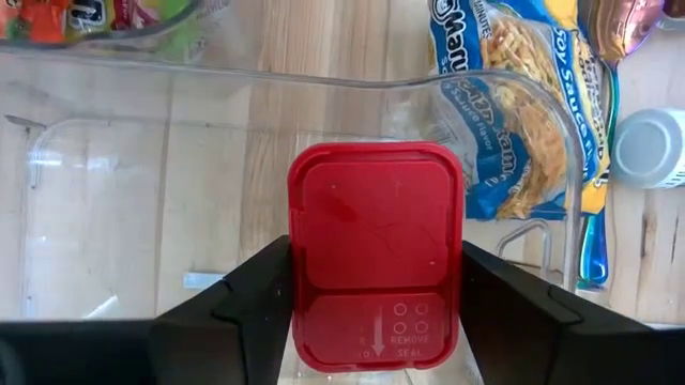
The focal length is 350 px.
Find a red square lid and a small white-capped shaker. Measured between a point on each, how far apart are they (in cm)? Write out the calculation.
Red square lid: pixel (374, 246), depth ≈ 9.0 cm
Small white-capped shaker: pixel (653, 144), depth ≈ 18.6 cm
Gap in the image plane ≈ 16.5 cm
Depth gap = 18.6 - 9.0 = 9.6 cm
Total distance = √(gap in the image plane² + depth gap²) = √(16.5² + 9.6²) = 19.1 cm
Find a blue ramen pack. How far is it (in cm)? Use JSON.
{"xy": [503, 118], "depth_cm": 15.0}
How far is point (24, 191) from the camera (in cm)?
19.5
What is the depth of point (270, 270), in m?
0.080
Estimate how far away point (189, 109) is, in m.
0.200
